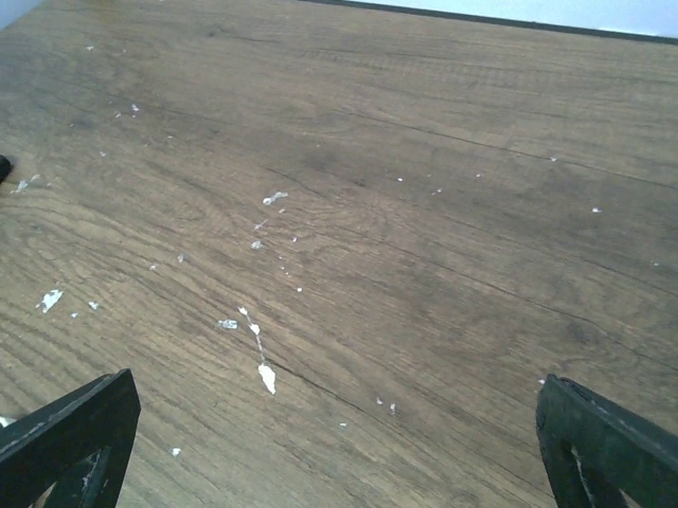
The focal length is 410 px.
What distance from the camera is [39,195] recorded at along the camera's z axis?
40.5 centimetres

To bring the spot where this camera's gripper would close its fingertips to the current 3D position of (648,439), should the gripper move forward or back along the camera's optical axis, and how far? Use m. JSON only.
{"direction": "back", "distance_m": 0.029}

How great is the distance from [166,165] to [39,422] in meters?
0.362

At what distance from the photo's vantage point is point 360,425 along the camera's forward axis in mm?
240

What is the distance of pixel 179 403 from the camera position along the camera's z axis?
0.267 m

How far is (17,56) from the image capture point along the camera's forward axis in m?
0.578

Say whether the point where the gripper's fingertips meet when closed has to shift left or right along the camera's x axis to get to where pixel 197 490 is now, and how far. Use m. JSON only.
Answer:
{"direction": "left", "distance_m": 0.082}

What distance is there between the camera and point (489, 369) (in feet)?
0.801

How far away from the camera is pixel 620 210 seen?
0.285 m

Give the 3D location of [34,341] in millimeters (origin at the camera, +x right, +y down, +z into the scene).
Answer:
(-232, 67, 313)

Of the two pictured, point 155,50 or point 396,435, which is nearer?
point 396,435

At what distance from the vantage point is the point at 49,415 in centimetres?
7.3

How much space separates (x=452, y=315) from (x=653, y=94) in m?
0.261

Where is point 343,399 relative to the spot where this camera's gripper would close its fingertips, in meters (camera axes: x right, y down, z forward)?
(0.003, 0.054, 0.155)

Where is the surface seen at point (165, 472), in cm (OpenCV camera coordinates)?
(-10.3, 13.1, 24.6)

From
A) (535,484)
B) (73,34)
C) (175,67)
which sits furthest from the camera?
(73,34)

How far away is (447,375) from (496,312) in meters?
0.052

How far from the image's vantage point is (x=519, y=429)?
225 millimetres

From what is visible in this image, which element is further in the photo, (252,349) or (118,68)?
(118,68)

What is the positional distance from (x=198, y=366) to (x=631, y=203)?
32.0cm

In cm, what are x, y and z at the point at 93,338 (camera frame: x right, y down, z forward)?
(-18.1, 6.3, 30.5)

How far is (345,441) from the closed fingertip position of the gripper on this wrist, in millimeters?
160

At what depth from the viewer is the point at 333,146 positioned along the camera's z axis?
1.211ft

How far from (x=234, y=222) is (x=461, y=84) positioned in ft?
0.801

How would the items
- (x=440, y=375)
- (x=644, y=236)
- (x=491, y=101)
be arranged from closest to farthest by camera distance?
(x=440, y=375), (x=644, y=236), (x=491, y=101)

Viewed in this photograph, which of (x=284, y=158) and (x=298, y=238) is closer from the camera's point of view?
(x=298, y=238)

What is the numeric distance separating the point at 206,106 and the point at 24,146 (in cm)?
21.3
